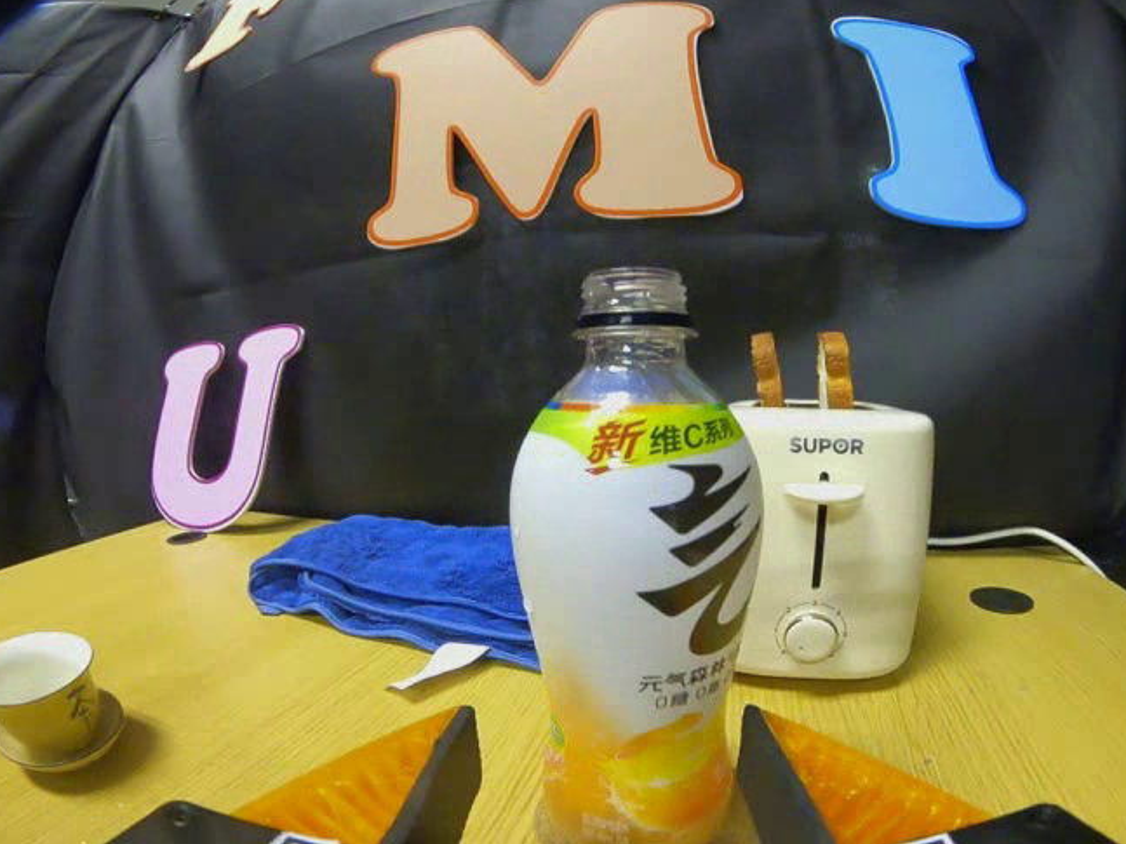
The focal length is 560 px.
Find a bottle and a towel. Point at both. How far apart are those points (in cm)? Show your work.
Bottle: at (630, 474), depth ≈ 11.6 cm
Towel: at (406, 578), depth ≈ 41.4 cm
Difference in the image plane ≈ 19.1 cm
Depth difference = 41.4 − 11.6 = 29.8 cm
Straight-line distance = √(difference in the image plane² + depth difference²) = √(19.1² + 29.8²) = 35.4 cm
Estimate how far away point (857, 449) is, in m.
0.255
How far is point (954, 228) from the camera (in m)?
0.494
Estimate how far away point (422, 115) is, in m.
0.459
